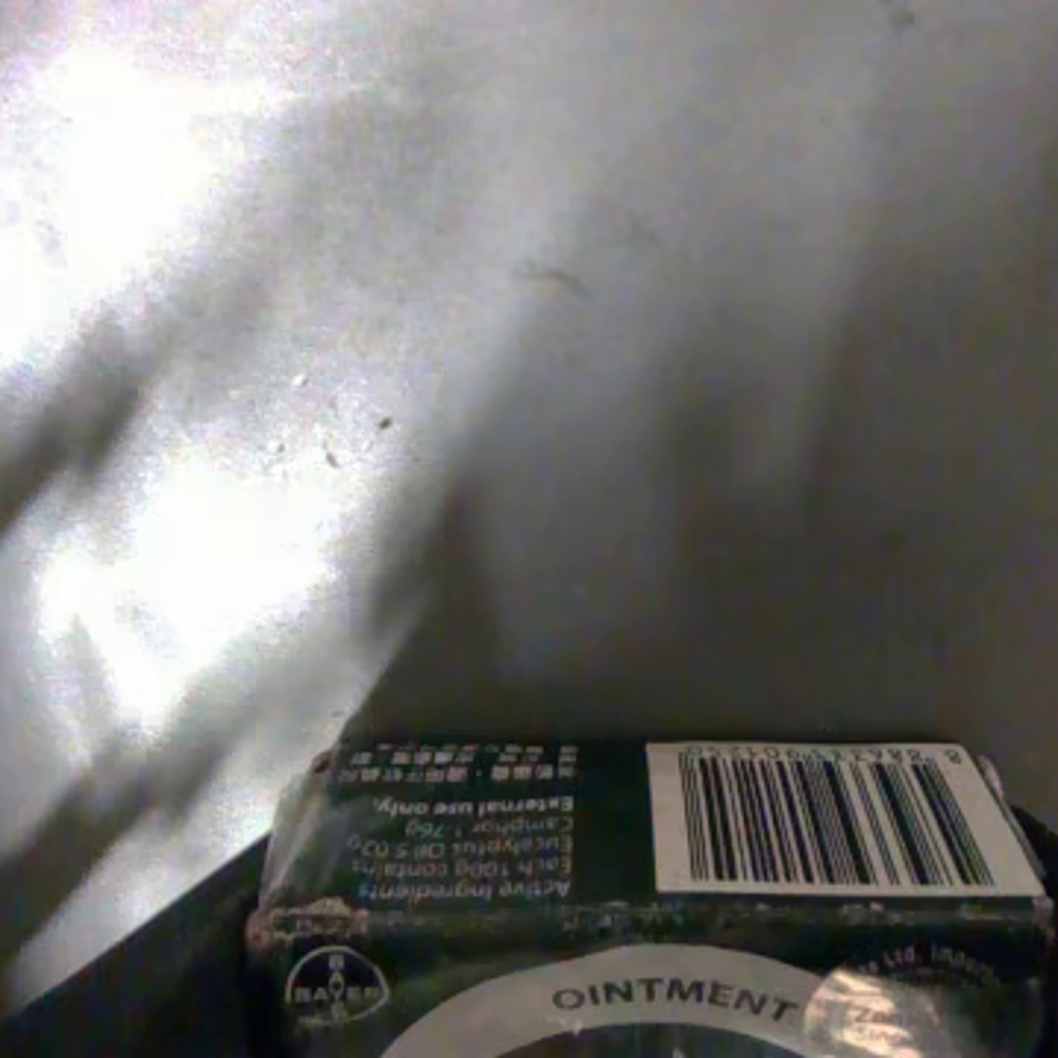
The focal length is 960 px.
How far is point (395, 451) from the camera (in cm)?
7.9
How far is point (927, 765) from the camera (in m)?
0.082
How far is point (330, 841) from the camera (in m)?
0.071
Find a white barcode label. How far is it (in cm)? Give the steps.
Position in the image: (824, 821)
Edge pixels: (653, 819), (1003, 819)
Apparent size = 1003 - 653 = 350 px
True size ~ 2.8 cm
Depth = focal length * true size / apparent size = 960 * 2.8 / 350 = 7.7 cm
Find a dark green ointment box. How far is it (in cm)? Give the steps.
Position in the image: (545, 897)
Edge pixels: (263, 899), (1047, 899)
Apparent size = 1047 - 263 = 784 px
True size ~ 5.6 cm
Depth = focal length * true size / apparent size = 960 * 5.6 / 784 = 6.9 cm
